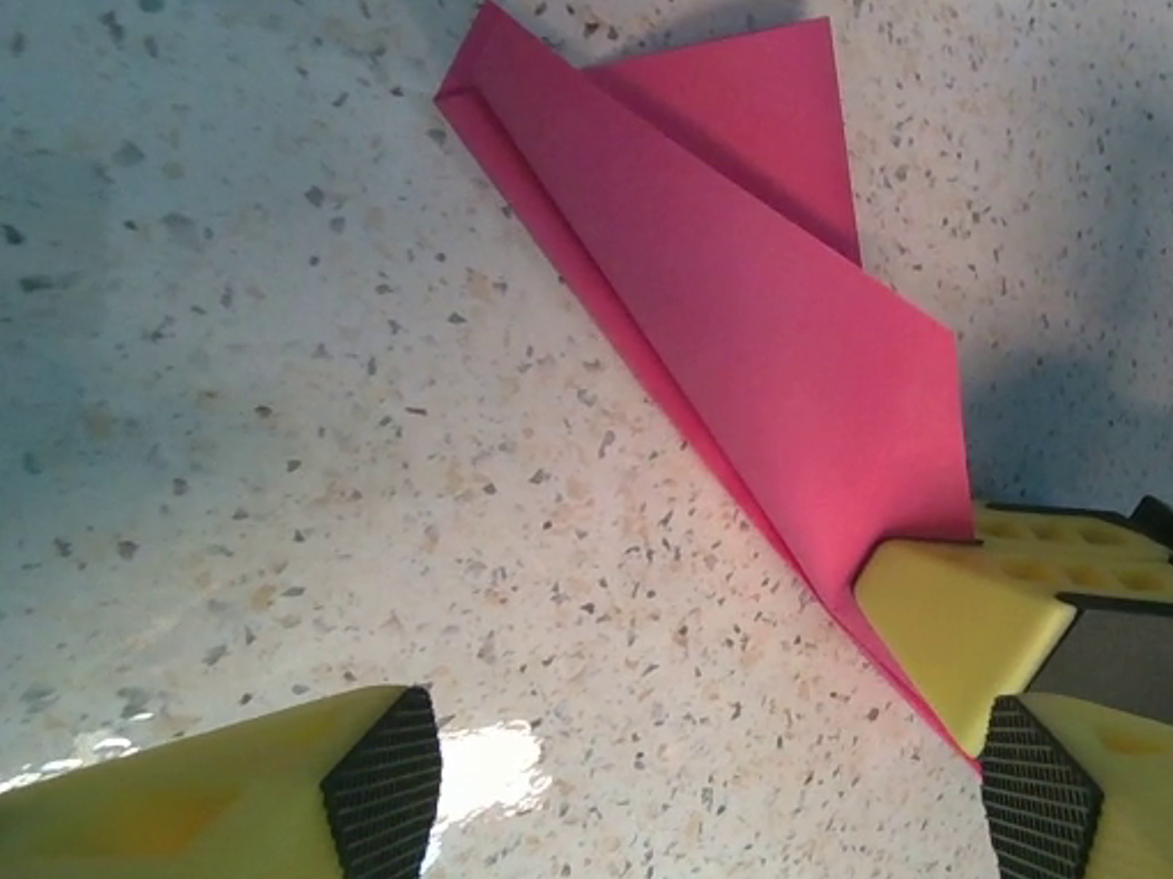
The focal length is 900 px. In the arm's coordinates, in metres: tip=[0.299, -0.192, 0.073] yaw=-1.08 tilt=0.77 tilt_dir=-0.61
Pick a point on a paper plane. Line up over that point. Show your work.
Paper plane: at (746, 316)
Spot straight below the gripper: (452, 574)
Offset right in the picture ≈ 0.049 m
Offset up in the picture ≈ 0.039 m
Picture right, in the arm's axes = (cos(yaw), sin(yaw)) = (cos(-1.08), sin(-1.08)) = (0.471, -0.882)
Picture up, in the arm's axes = (-sin(yaw), cos(yaw)) = (0.882, 0.471)
Move = offset right × picture right + offset up × picture up = 0.049 × (0.471, -0.882) + 0.039 × (0.882, 0.471) = (0.057, -0.025) m
New position = tip + move = (0.299, -0.192) + (0.057, -0.025) = (0.356, -0.217) m
Distance to move = √(0.057² + (-0.025)²) = 0.062 m
Lined up to begin with (within 0.02 m)? 0.062 ≥ 0.02, so no
